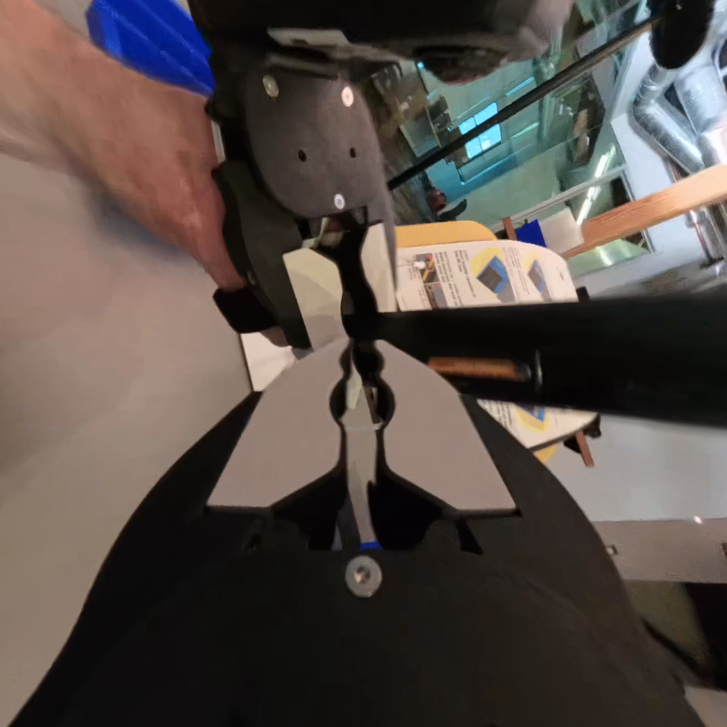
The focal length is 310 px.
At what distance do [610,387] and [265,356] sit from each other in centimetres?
39.6

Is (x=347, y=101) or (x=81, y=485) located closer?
(x=347, y=101)

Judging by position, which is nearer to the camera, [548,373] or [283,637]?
[283,637]

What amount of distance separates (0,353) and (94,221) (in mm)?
151

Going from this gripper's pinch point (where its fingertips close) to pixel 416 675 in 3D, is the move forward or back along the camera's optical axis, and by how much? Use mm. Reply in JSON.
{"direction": "back", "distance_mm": 104}

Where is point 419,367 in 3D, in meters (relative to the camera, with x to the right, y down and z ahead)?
(0.020, 0.002, 0.108)

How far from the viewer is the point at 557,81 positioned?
1334 mm

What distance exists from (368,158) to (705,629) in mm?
8210

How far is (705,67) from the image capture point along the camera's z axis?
2286 millimetres

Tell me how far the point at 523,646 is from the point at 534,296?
0.476 meters

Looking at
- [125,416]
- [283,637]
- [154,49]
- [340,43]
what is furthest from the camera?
[154,49]

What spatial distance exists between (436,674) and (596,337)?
96mm

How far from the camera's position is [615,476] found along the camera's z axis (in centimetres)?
370.5

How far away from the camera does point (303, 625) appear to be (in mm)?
44

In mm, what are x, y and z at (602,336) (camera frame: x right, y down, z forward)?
(73, -8, 94)

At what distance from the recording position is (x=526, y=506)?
2.53 inches

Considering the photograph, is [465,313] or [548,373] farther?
[465,313]

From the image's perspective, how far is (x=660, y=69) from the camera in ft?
7.496

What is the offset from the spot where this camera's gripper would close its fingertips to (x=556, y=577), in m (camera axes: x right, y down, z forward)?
(0.034, 0.046, -0.091)

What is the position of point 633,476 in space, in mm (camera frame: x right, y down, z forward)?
(3212, 1339, 3626)

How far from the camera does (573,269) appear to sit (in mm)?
3348

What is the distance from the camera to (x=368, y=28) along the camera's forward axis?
7.5 centimetres

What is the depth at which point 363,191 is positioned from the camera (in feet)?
0.465

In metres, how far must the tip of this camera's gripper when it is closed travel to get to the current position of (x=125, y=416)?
0.251

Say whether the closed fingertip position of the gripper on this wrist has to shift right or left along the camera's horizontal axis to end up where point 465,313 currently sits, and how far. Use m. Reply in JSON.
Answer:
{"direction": "right", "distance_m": 0.042}

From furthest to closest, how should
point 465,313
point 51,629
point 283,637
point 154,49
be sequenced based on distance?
point 154,49 > point 51,629 > point 465,313 > point 283,637

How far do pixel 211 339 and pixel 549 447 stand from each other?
44.5cm
